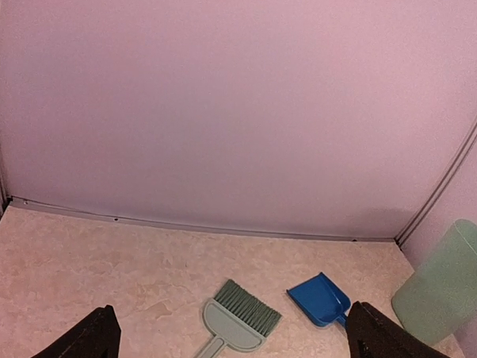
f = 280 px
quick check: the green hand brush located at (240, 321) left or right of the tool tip right
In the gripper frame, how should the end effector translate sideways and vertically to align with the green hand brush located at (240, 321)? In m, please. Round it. right by 0.02, down by 0.32
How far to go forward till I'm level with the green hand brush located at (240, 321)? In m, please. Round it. 0.23
